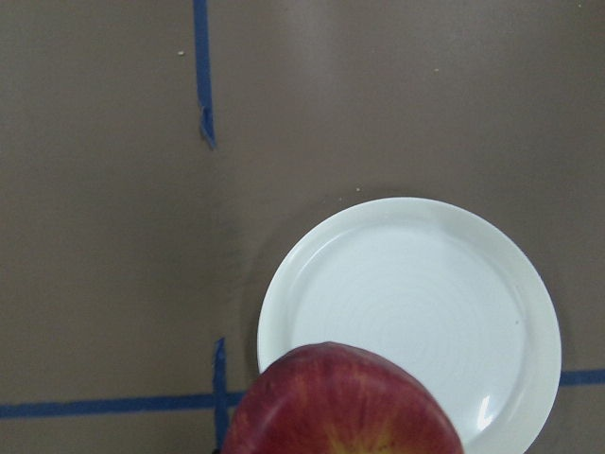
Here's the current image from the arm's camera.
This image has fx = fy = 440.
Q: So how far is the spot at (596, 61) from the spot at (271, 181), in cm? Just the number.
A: 25.0
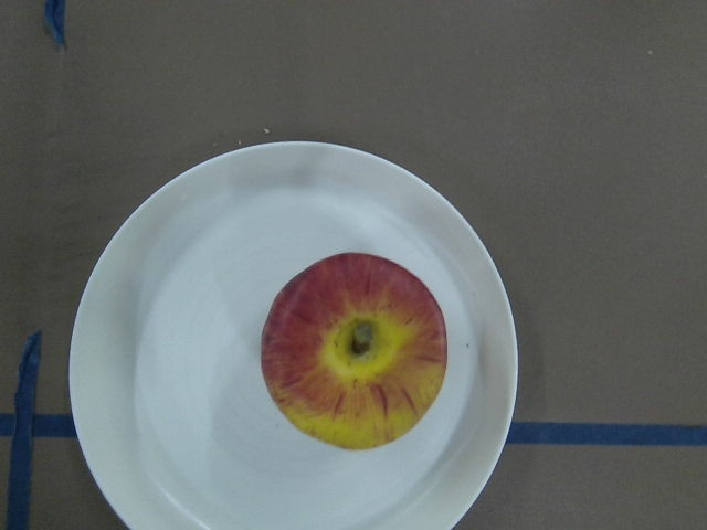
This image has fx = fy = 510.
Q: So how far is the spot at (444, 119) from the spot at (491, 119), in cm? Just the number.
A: 2.2
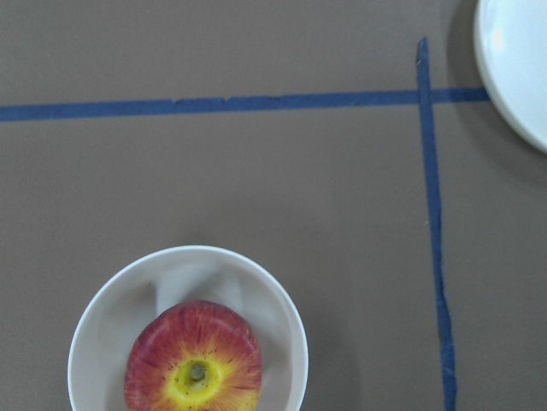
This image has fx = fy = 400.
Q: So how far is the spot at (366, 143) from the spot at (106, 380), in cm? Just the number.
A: 21.0
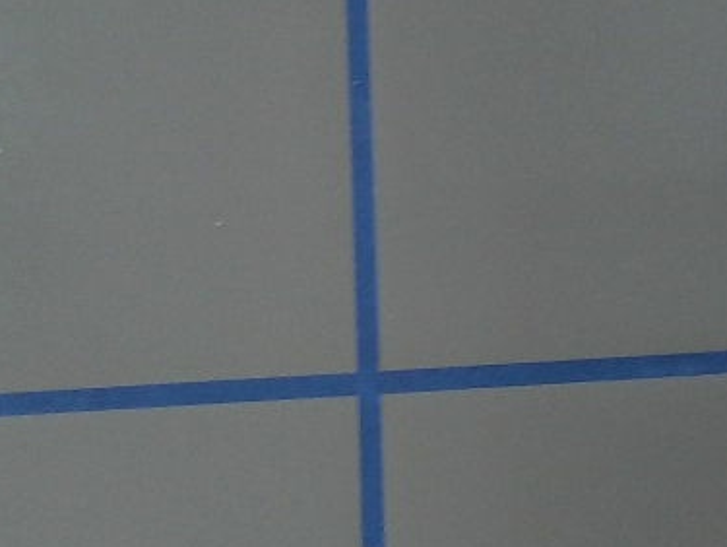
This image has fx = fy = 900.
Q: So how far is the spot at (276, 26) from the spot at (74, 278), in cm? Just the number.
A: 14.2
